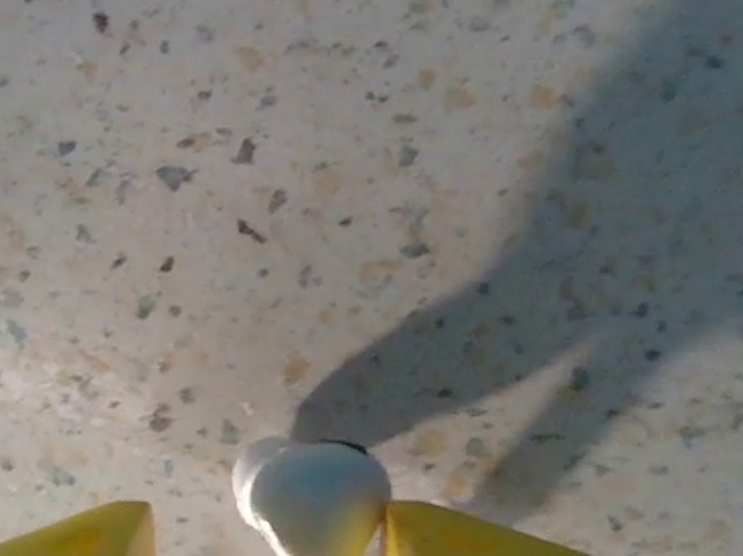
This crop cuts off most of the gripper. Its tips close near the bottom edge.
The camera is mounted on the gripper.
Q: How far is the fingertip position from the earbud at (314,520)?
A: 0.6 cm
